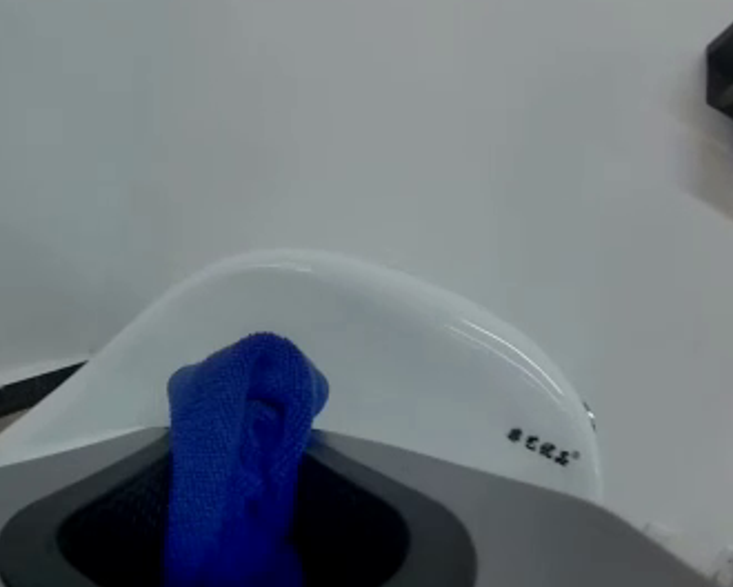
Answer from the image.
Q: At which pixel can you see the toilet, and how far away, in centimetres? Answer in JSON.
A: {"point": [418, 347], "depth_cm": 24}
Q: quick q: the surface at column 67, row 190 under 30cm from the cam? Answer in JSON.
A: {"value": false}
